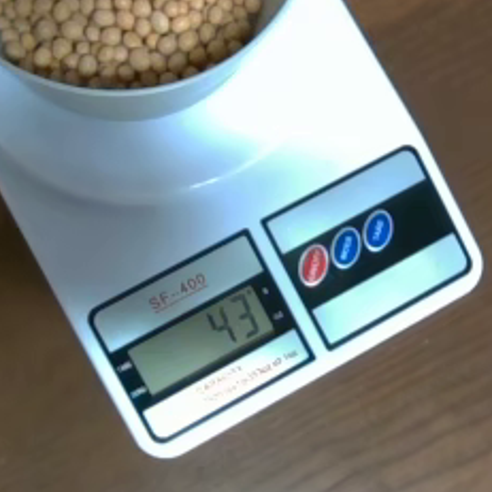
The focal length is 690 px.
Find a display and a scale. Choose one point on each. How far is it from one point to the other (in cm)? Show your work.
Display: at (226, 326), depth ~ 25.7 cm
Scale: at (246, 231), depth ~ 25.9 cm
Difference in the image plane ~ 3.6 cm
Depth difference = 25.9 - 25.7 = 0.2 cm
Total distance = sqrt(difference in the image plane**2 + depth difference**2) = sqrt(3.6**2 + 0.2**2) = 3.6 cm
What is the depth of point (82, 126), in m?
0.236
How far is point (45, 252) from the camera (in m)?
0.250
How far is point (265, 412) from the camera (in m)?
0.273
